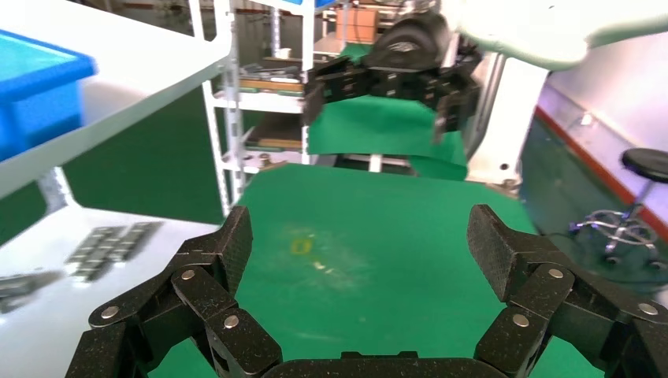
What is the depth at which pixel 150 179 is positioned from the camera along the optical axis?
7.742 feet

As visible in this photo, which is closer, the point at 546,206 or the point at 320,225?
the point at 320,225

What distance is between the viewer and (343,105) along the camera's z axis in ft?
4.632

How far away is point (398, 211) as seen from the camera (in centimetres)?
70.3

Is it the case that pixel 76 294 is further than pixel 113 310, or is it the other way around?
pixel 76 294

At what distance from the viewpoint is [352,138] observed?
148.2 cm

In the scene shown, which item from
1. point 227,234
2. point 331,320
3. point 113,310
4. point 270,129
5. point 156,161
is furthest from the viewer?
point 156,161

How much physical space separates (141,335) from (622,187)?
3.338m

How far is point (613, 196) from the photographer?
8.546 ft

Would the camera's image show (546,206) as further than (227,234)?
Yes

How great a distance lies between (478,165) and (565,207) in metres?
0.860

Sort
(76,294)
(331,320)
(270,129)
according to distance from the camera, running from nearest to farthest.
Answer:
(331,320) < (76,294) < (270,129)

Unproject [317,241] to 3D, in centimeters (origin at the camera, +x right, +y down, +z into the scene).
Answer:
(-3.0, 8.6, 61.4)

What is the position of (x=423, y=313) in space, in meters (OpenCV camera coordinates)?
(0.128, 0.175, 0.495)

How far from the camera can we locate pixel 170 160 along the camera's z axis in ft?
8.500

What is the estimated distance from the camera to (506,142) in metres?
2.052

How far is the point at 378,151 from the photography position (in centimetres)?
151.0

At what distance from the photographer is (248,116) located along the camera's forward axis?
3.073 m

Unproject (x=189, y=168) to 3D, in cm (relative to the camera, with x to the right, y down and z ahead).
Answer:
(-106.5, -17.8, 250.5)

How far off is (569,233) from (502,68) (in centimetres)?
115.1

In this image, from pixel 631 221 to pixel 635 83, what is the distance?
1275 mm

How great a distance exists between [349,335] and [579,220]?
2.482 meters

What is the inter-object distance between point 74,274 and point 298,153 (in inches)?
53.02
